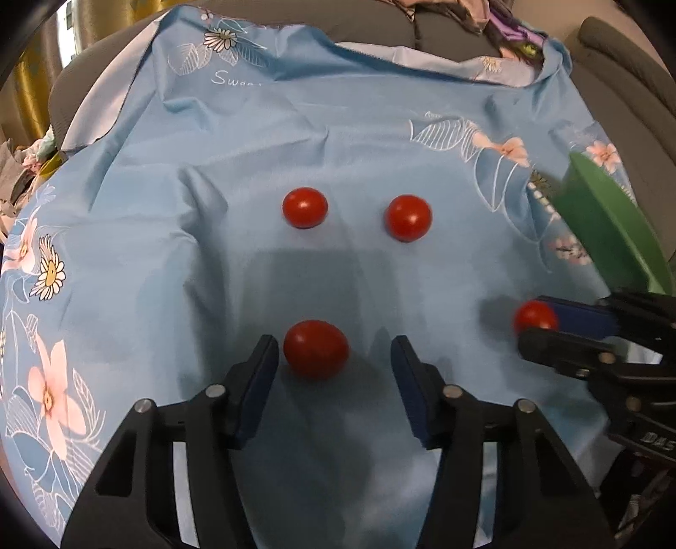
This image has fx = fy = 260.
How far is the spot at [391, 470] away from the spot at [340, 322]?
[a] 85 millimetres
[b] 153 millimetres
[a]
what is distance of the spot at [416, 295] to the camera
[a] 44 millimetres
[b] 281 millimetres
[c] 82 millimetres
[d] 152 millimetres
[d]
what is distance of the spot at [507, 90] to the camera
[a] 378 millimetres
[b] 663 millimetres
[a]
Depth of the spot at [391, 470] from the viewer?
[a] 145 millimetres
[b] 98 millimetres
[b]
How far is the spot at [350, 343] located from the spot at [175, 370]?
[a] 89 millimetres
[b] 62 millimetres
[a]
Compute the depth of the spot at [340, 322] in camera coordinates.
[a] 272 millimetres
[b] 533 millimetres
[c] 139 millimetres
[c]
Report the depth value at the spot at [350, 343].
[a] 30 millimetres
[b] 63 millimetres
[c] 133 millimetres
[c]
